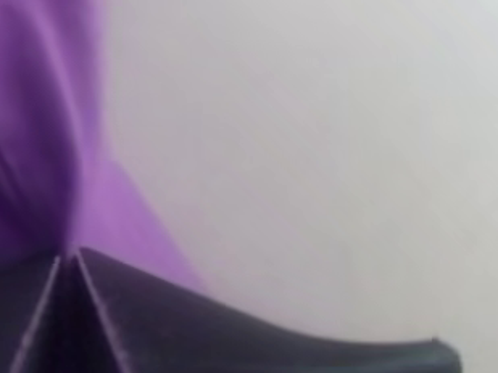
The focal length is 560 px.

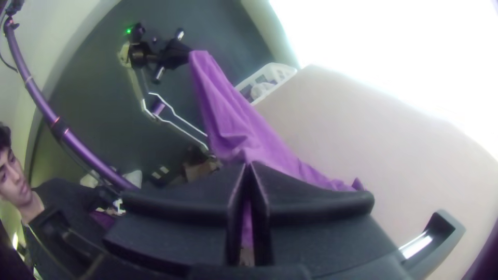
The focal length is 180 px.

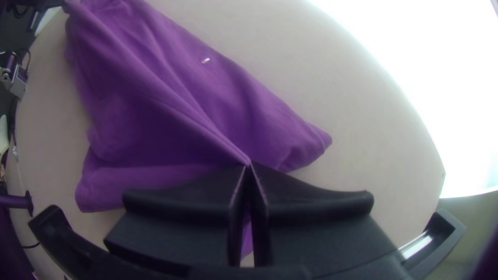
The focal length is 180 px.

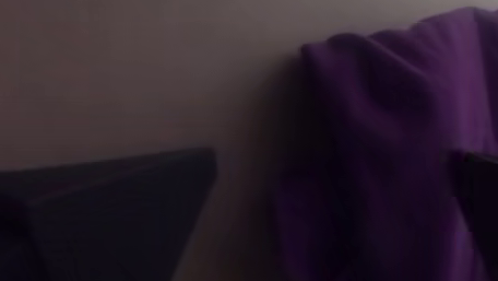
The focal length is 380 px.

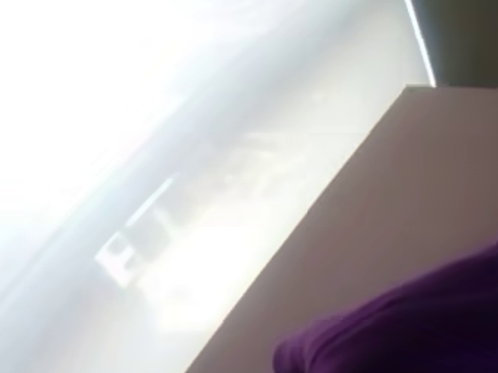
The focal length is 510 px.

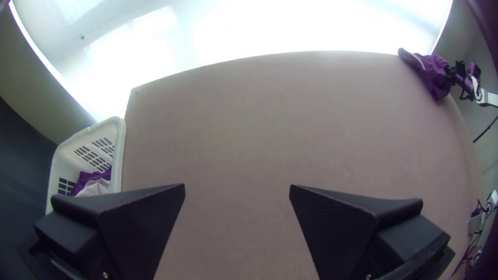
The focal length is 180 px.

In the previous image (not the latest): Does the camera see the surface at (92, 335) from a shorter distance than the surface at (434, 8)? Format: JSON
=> {"estimate": true}
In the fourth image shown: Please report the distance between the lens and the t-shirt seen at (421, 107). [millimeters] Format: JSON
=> {"estimate_mm": 131}
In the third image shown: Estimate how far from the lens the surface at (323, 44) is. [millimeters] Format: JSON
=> {"estimate_mm": 241}
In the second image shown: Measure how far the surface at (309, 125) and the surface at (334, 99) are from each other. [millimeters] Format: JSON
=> {"estimate_mm": 164}
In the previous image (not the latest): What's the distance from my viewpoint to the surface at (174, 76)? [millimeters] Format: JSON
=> {"estimate_mm": 829}
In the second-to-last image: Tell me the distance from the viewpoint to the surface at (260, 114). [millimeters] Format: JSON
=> {"estimate_mm": 957}
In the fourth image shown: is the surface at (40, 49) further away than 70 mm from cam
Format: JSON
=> {"estimate": true}
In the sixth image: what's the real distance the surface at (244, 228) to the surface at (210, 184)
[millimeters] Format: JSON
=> {"estimate_mm": 88}
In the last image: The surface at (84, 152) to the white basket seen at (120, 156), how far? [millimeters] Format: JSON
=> {"estimate_mm": 260}
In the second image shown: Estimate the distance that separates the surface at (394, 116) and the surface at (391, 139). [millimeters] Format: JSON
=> {"estimate_mm": 94}
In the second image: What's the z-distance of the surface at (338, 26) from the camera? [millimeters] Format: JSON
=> {"estimate_mm": 719}
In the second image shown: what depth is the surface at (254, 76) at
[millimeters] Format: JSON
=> {"estimate_mm": 1283}
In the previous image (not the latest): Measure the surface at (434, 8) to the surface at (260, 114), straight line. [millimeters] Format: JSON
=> {"estimate_mm": 703}
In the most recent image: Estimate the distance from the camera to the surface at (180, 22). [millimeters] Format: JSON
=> {"estimate_mm": 397}
